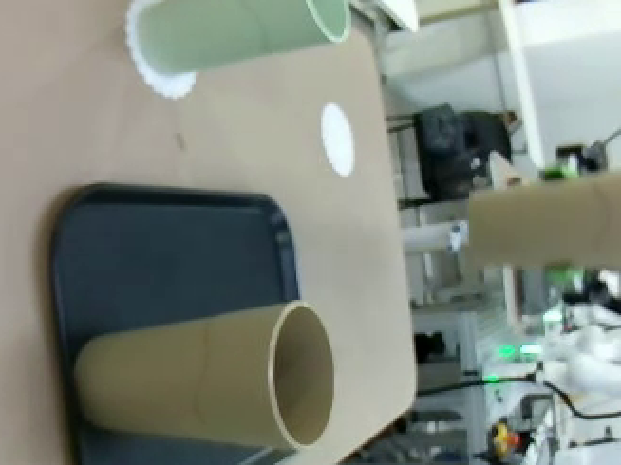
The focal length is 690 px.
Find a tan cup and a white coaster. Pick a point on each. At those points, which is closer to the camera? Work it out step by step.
Tan cup: pixel (244, 378), depth ≈ 36.5 cm
White coaster: pixel (337, 128), depth ≈ 89.1 cm
Depths: 36.5 < 89.1
Answer: tan cup
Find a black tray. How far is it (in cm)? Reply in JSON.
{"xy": [141, 255], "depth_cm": 52.6}
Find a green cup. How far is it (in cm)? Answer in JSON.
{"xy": [282, 0], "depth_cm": 46.6}
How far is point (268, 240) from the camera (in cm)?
69.5
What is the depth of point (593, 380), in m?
2.028
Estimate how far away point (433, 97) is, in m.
3.712
